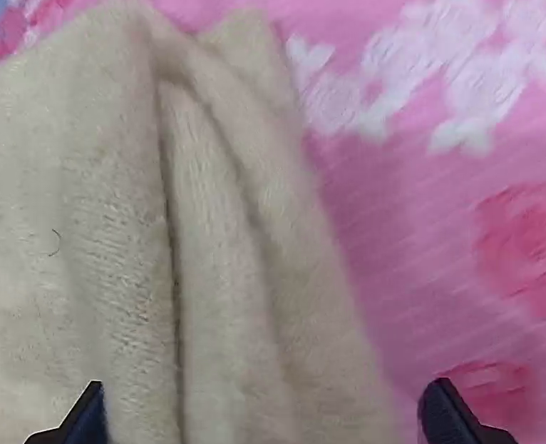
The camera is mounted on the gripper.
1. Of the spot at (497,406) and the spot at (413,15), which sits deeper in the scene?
the spot at (413,15)
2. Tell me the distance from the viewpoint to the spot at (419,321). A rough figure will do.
11 cm
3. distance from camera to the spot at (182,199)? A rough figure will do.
11 cm
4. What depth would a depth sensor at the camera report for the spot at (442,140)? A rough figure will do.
12 cm
